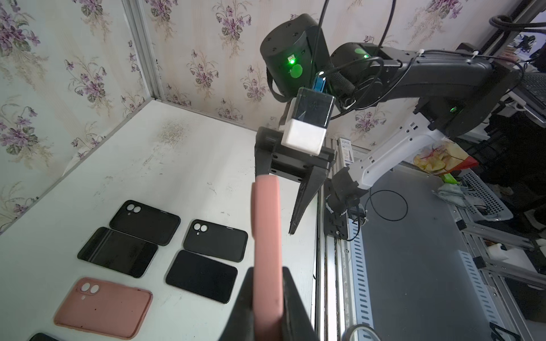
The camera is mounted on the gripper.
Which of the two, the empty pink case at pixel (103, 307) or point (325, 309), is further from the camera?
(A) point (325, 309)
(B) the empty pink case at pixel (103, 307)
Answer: A
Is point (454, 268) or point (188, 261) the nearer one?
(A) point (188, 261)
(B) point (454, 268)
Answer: A
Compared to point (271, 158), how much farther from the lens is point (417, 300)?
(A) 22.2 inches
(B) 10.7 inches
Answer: B
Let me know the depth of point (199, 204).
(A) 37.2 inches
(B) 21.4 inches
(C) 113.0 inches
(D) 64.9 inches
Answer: B
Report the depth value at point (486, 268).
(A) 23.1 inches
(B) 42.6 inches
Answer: A
